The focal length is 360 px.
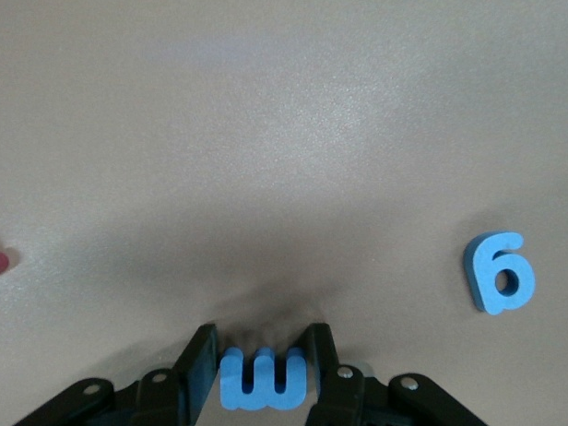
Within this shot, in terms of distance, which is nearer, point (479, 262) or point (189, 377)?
point (189, 377)

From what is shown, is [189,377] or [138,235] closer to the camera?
[189,377]

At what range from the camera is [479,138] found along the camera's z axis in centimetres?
14.7

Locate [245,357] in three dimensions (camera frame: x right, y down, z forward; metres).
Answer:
(-0.017, 0.063, 0.155)

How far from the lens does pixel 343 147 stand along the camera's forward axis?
0.147 metres

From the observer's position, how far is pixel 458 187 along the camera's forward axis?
14.9 cm

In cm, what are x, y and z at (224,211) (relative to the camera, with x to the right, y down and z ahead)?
(-2.5, -0.1, 14.9)

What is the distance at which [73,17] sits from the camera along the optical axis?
14.2cm

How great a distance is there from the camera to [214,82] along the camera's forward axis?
14.5cm

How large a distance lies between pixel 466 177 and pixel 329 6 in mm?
90

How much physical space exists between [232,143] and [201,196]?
26 millimetres

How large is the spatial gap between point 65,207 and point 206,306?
72 mm

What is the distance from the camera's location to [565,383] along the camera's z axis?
156 millimetres

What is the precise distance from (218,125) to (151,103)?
2.8cm

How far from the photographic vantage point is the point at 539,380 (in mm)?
156

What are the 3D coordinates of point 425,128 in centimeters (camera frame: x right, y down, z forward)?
(5.9, -3.5, 14.7)

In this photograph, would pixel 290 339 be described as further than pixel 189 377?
Yes

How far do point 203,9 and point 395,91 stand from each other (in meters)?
0.084

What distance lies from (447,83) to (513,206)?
5.9 centimetres

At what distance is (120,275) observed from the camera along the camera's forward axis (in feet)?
0.495

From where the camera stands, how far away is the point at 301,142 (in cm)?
14.7
